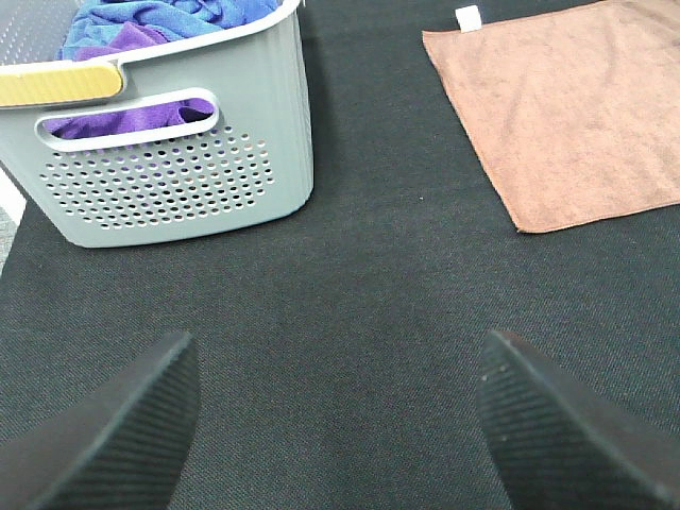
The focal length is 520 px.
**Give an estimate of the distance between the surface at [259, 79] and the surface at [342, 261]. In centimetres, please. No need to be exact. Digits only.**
17

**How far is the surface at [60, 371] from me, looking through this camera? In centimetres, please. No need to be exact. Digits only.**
40

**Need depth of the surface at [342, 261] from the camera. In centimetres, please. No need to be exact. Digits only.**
44

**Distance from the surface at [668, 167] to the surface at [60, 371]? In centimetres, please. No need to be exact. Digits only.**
55

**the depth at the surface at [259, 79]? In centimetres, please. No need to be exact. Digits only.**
36

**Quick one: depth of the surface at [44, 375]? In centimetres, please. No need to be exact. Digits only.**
39

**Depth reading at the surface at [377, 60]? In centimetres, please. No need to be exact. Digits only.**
63

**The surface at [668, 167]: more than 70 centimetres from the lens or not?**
no

